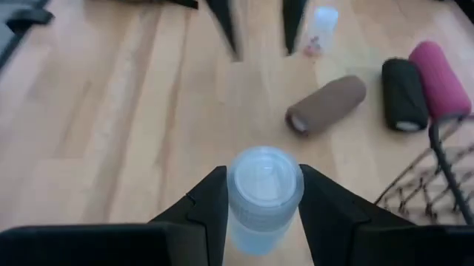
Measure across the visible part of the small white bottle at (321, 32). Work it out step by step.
Physical size ≈ 3.6 cm
Edge pixels: (307, 28), (332, 35)
Size in the image = √((332 - 307)² + (35 - 28)²) = 26 px
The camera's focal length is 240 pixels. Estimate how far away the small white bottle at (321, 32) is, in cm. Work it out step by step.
Depth = focal length · physical size / size in the image = 240 · 3.6 / 26 = 33.2 cm
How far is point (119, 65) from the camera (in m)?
0.327
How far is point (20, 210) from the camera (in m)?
0.227
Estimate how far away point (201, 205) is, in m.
0.067
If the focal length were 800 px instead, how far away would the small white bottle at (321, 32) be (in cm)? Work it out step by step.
Depth = focal length · physical size / size in the image = 800 · 3.6 / 26 = 110.8 cm
